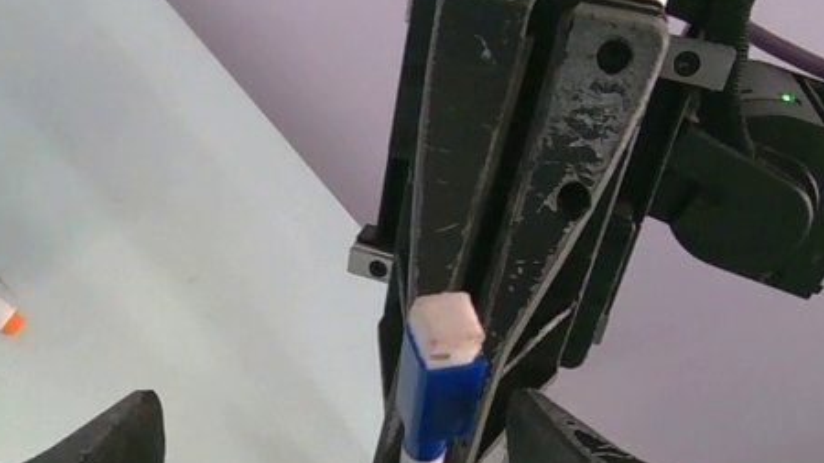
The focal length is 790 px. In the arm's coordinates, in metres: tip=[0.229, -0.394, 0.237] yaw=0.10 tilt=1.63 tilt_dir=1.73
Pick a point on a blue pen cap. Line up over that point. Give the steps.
Blue pen cap: at (436, 394)
Where the gripper would land: (335, 408)
Gap right in the image ≈ 0.009 m
Gap up in the image ≈ -0.003 m
Image right, in the arm's axes = (cos(yaw), sin(yaw)) = (cos(0.10), sin(0.10)) = (0.995, 0.100)
Image up, in the arm's axes = (-sin(yaw), cos(yaw)) = (-0.100, 0.995)
Move = gap right · image right + gap up · image up = 0.009 · (0.995, 0.100) + (-0.003) · (-0.100, 0.995) = (0.009, -0.002) m
Target = tip + move = (0.229, -0.394) + (0.009, -0.002) = (0.238, -0.396) m
Distance to move = √(0.009² + (-0.002)²) = 0.009 m
Lined up before the move (within 0.02 m)? 0.009 < 0.02, so yes
